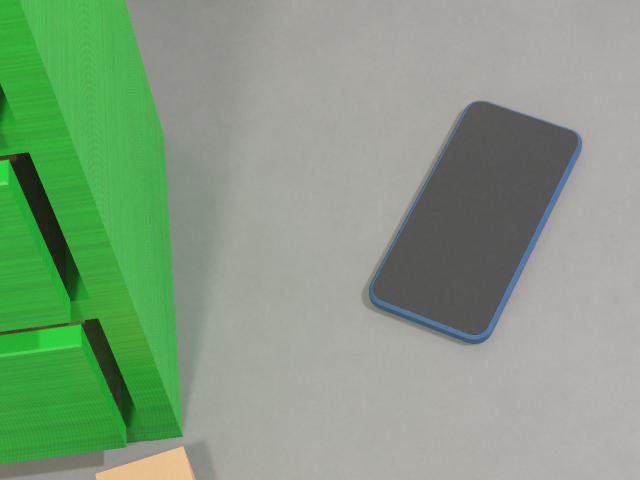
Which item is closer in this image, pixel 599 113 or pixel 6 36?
pixel 6 36

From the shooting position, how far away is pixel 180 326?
890 millimetres

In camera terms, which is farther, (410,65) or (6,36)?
(410,65)

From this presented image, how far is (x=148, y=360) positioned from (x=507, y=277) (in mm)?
215

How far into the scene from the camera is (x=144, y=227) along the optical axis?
31.91 inches

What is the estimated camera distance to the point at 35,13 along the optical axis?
1.905ft

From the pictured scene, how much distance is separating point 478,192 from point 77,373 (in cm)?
27.0

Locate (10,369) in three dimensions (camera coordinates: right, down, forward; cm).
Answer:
(-14.5, 6.1, 74.9)

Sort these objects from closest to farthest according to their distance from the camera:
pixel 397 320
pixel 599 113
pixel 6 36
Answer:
pixel 6 36 < pixel 397 320 < pixel 599 113

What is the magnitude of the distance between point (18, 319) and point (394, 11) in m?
0.381

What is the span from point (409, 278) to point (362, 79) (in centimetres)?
14.9

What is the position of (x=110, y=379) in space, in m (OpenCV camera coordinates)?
(-0.107, 0.072, 0.820)

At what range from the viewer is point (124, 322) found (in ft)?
2.447

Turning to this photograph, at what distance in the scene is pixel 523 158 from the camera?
91.9 cm

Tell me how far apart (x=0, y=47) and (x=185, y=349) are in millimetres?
337

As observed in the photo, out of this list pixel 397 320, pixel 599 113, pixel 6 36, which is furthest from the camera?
pixel 599 113

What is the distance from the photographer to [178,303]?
2.945 ft

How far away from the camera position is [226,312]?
0.892m

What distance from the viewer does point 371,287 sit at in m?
0.883

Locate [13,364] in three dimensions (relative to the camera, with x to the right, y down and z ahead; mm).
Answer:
(-143, 58, 745)

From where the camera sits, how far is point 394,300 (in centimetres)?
87.7

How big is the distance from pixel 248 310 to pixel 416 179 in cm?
12.7
